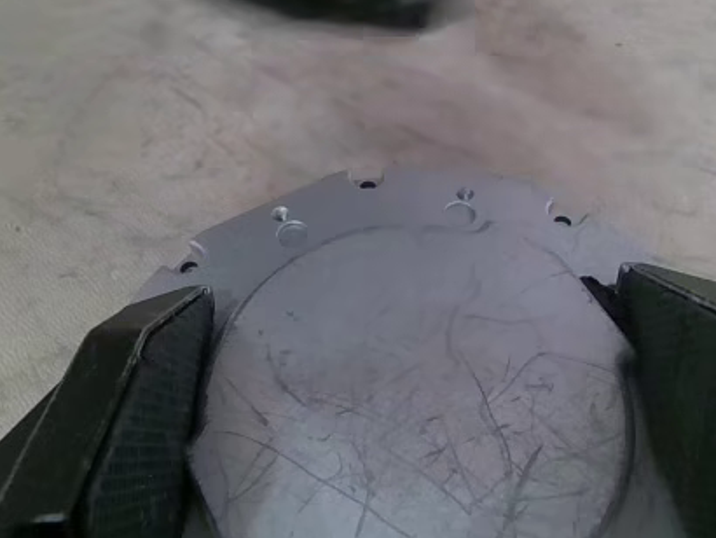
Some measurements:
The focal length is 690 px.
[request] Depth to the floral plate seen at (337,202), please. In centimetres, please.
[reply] I can't tell, because I don't see any floral plate.
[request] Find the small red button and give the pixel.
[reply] This photo doesn't show any small red button.
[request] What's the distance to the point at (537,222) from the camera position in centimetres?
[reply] About 11.1 cm from the camera.
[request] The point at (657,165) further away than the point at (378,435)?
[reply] Yes.
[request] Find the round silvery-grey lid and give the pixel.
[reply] (416,411)
